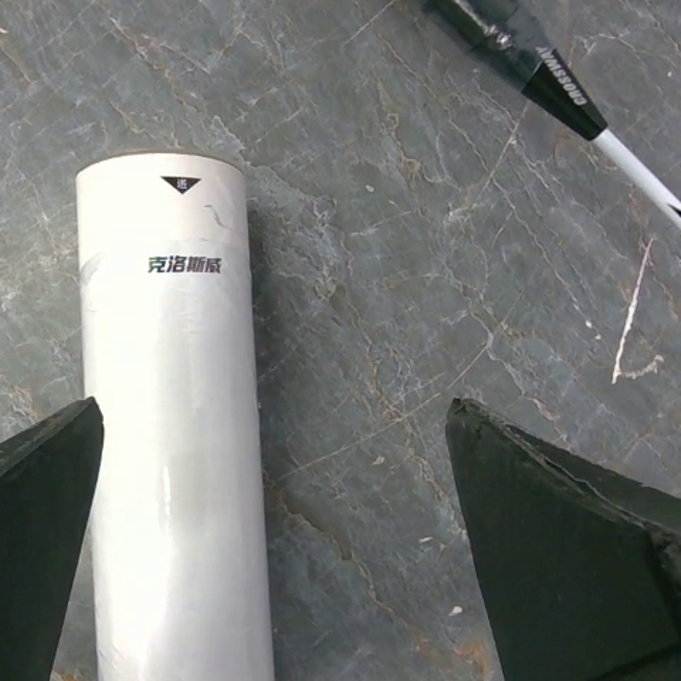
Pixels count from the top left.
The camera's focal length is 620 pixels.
To list the racket at pixel [494, 27] after the long white tube at pixel [165, 244] when naming things across the image from one edge to the other, which edge, left or right, do you begin at? -> Left.
In the camera's view, which way would the racket at pixel [494, 27] need to slide to line up with the long white tube at pixel [165, 244]: left or right? -> Left.
